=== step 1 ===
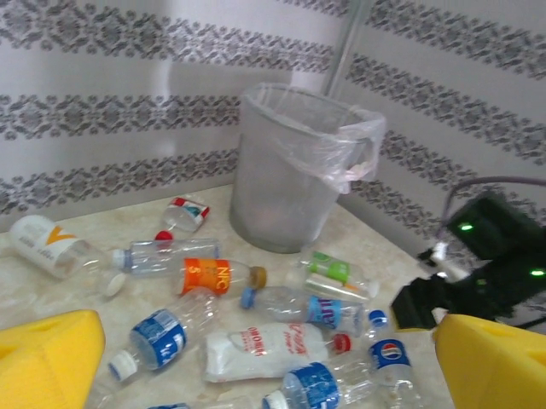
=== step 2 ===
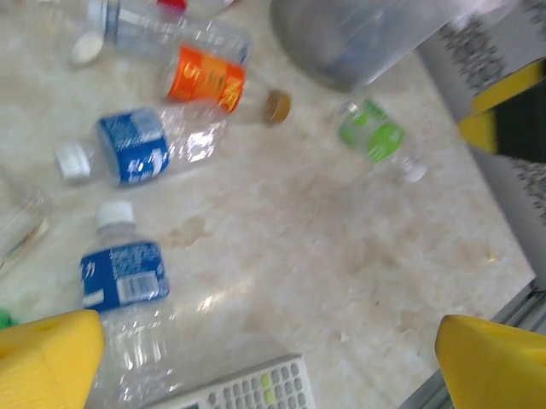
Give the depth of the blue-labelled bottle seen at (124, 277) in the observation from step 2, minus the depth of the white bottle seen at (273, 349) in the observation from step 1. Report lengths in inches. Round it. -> -8 in.
